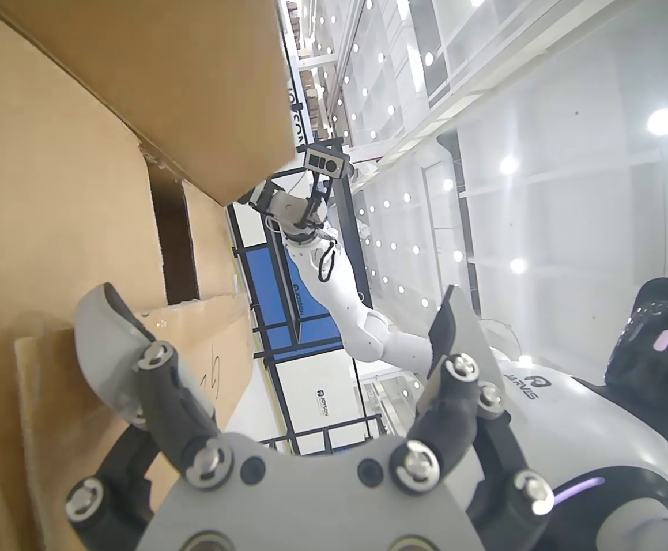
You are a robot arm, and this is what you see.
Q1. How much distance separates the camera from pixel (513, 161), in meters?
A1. 4.155

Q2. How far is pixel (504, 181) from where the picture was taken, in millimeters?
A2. 4299

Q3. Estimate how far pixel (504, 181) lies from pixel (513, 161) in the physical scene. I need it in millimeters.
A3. 308

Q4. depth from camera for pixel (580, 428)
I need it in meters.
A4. 0.363

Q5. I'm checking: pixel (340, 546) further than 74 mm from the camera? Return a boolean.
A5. false

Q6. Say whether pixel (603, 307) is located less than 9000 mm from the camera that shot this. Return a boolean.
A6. true

